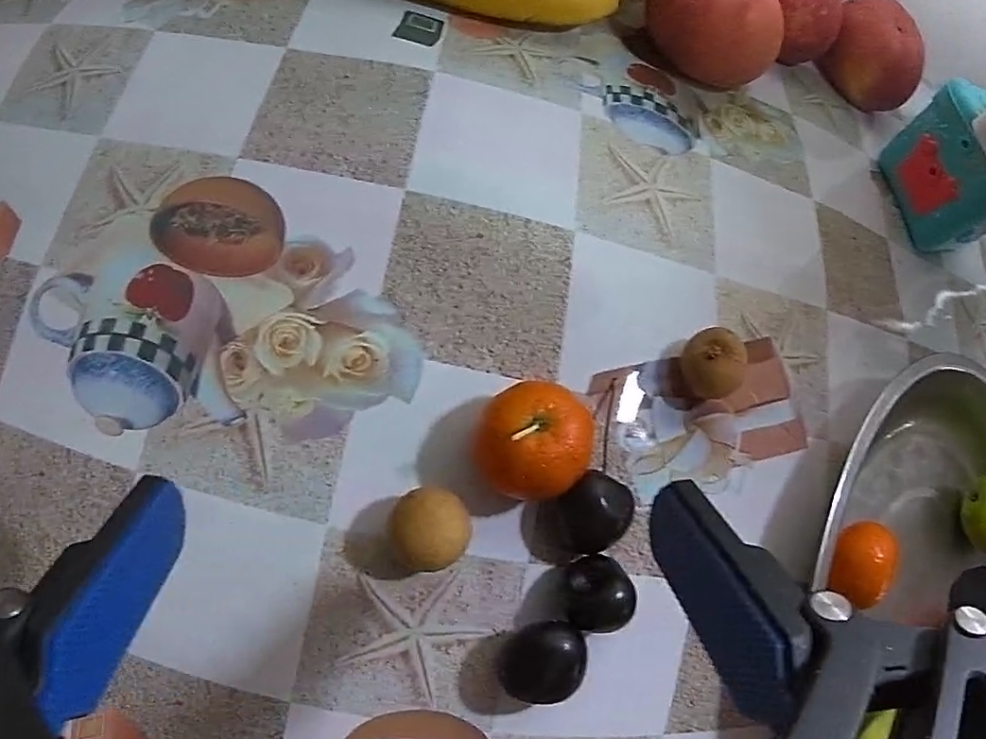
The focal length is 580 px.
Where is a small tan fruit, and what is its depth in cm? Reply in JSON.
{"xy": [714, 362], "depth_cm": 18.5}
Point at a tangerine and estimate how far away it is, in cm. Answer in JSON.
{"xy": [535, 434], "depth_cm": 16.3}
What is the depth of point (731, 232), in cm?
23.0
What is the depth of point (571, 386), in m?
0.20
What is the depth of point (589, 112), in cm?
24.1
